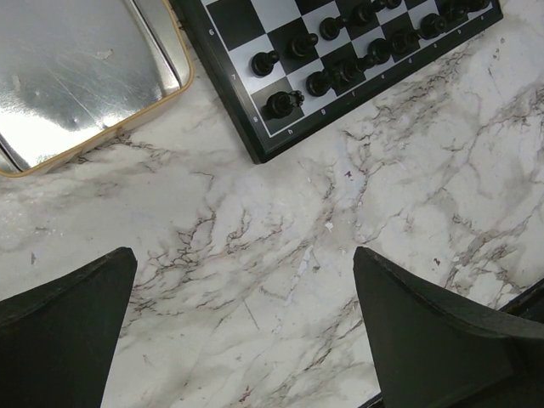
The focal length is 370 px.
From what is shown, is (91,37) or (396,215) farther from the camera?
(396,215)

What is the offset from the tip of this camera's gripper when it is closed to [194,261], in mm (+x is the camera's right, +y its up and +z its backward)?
(-45, -22, -119)

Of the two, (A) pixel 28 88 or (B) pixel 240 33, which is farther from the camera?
(B) pixel 240 33

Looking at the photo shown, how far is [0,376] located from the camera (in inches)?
2.72

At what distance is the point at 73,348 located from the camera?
0.097 metres

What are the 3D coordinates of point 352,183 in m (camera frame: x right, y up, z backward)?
(0.068, 0.018, -0.318)

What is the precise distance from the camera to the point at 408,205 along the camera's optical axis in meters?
0.346

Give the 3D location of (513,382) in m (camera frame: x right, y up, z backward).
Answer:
(0.038, -0.028, -0.058)

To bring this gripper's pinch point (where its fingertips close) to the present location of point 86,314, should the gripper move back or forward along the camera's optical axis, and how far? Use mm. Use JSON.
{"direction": "back", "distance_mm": 44}

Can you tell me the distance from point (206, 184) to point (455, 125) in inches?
9.88

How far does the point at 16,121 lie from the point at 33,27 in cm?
5.7

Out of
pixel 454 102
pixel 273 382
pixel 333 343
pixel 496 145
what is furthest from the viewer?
pixel 496 145

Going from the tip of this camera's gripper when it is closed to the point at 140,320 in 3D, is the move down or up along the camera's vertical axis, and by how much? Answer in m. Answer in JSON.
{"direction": "down", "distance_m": 0.062}

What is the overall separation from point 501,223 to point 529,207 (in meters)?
0.048

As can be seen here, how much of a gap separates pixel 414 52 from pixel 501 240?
0.230 meters

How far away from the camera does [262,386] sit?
29.9cm

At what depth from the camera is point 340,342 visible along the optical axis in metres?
0.328

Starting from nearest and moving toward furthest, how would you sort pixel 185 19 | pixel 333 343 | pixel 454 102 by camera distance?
1. pixel 185 19
2. pixel 333 343
3. pixel 454 102

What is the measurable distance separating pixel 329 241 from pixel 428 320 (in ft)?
0.752

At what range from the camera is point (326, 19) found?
27.2cm

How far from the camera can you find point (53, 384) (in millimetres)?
88

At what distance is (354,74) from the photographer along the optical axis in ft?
0.904

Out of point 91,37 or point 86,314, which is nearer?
point 86,314

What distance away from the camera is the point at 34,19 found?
213 millimetres

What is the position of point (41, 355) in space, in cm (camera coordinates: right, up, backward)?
(-5.3, -3.5, -8.2)

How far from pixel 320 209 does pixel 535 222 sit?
0.287 m

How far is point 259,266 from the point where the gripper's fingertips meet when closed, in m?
0.144
